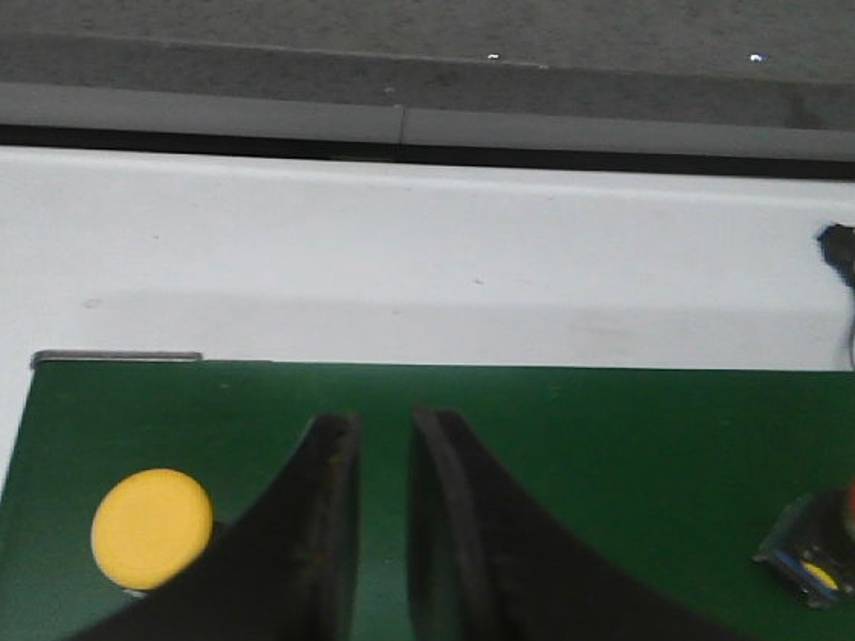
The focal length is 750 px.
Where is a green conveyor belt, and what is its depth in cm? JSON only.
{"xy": [593, 444], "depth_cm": 33.9}
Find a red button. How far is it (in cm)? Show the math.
Position in the image: (825, 544)
Edge pixels: (809, 493), (809, 606)
Size in the image = 606 - 493 = 113 px
True size ≈ 4.6 cm
Distance = focal length * true size / size in the image = 750 * 4.6 / 113 = 30.5 cm
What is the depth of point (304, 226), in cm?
47.3
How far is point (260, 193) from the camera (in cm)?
48.5
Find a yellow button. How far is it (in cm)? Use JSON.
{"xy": [153, 527], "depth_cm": 25.5}
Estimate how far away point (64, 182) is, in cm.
48.1
